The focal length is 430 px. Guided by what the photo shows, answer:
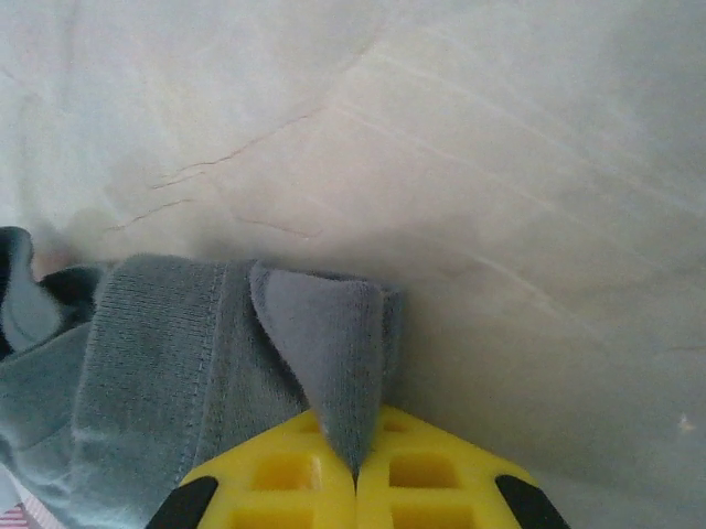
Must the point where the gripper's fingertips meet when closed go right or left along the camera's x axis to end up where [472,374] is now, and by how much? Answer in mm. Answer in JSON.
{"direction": "right", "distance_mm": 24}

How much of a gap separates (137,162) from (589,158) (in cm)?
12.5

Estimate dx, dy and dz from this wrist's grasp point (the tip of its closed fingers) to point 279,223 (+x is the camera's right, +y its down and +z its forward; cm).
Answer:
(-1.8, -4.5, 1.3)

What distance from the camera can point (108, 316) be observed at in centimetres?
10.7

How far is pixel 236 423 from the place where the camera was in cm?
10.3

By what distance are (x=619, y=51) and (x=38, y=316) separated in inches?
7.72

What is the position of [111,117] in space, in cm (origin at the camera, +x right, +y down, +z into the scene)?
(-7.3, -4.6, 13.4)

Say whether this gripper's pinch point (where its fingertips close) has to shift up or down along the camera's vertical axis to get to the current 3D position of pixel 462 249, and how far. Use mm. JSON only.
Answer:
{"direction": "up", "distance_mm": 38}

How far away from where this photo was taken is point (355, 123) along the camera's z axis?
0.274 feet

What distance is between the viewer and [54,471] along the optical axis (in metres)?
0.13

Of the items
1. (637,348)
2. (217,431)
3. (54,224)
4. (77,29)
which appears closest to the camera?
(637,348)

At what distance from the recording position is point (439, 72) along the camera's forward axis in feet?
0.23

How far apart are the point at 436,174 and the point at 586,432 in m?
0.05

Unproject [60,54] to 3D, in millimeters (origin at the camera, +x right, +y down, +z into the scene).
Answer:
(-94, -69, 140)

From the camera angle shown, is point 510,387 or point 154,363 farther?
point 154,363

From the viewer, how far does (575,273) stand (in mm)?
69

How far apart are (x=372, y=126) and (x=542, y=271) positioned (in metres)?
0.04

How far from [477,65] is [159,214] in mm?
106

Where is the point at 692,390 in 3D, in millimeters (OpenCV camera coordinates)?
(52, 19, 65)

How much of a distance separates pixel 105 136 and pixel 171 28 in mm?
53

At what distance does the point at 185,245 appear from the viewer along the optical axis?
0.13 metres

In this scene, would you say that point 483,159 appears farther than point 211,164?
No

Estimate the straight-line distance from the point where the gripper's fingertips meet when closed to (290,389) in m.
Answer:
0.02

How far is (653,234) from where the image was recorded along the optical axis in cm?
6.1

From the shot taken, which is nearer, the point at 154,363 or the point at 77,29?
the point at 154,363

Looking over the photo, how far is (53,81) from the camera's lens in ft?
0.48

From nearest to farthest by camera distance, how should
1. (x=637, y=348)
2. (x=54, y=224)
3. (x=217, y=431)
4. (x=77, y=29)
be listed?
(x=637, y=348), (x=217, y=431), (x=77, y=29), (x=54, y=224)
